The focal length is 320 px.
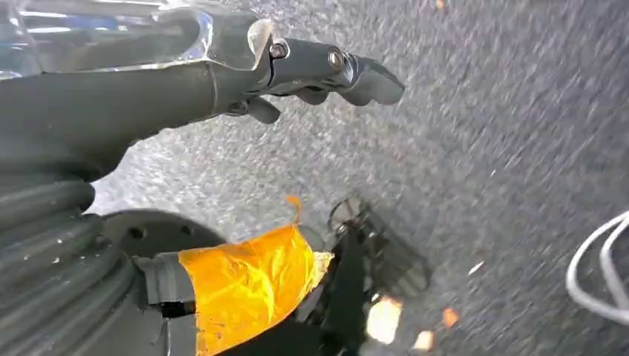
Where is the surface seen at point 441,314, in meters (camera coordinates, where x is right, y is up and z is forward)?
(0.247, -0.273, 0.638)

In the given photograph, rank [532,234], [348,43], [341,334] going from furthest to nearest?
[348,43] → [532,234] → [341,334]

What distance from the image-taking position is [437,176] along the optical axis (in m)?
0.661

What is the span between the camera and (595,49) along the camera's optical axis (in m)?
0.555

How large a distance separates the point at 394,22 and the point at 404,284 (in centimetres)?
58.9

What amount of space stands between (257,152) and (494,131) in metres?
0.592

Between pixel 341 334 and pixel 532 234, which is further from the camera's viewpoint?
pixel 532 234

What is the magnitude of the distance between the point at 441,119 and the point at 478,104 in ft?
0.245

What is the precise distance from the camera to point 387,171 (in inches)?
28.09

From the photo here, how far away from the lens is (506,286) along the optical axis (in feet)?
1.929

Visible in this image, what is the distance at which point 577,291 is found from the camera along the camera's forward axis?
0.537 m

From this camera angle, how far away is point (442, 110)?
667mm

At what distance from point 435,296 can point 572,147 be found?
37.5 centimetres

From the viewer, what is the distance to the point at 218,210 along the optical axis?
0.965 metres

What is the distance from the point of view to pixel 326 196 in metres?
0.783

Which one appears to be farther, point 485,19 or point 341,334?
point 485,19

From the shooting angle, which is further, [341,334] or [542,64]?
[542,64]

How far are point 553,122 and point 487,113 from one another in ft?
0.365

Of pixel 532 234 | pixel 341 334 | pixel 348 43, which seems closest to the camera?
pixel 341 334

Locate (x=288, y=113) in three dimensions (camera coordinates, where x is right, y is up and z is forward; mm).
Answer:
(-82, 177, 857)

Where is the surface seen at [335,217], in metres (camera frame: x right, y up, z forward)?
(0.038, -0.090, 0.752)

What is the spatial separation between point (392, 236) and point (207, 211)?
1.939 feet

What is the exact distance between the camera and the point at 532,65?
0.597 meters
